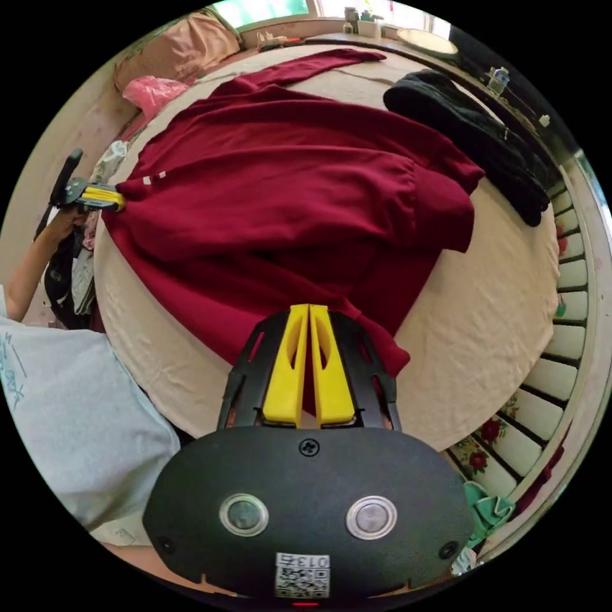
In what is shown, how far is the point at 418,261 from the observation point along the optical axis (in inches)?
5.63

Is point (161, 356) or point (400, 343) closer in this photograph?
point (400, 343)

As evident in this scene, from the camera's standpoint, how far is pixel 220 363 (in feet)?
0.61

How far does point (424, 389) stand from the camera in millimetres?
156

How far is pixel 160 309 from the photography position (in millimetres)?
199

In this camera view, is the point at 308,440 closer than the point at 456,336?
Yes

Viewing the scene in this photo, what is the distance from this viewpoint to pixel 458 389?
0.15m

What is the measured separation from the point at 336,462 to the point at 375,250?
6.01 inches

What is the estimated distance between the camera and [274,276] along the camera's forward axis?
0.16 m

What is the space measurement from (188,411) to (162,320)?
13.4 centimetres

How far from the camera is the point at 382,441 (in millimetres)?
44

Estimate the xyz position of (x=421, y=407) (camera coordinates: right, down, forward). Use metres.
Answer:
(0.127, 0.108, 0.156)

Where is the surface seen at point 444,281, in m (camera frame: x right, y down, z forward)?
(0.144, -0.030, 0.153)

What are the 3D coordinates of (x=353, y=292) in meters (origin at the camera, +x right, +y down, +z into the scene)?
(0.041, -0.016, 0.152)

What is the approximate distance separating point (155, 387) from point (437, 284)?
1.334ft

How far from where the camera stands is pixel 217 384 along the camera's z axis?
0.19m

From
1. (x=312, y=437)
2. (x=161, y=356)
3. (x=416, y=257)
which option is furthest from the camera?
(x=161, y=356)

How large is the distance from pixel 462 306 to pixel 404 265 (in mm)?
89

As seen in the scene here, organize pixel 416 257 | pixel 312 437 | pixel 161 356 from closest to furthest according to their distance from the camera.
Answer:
pixel 312 437
pixel 416 257
pixel 161 356

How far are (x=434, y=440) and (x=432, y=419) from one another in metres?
0.04

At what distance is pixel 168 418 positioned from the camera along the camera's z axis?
20.3cm

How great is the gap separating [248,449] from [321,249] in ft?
0.50

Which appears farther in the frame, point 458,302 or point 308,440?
point 458,302
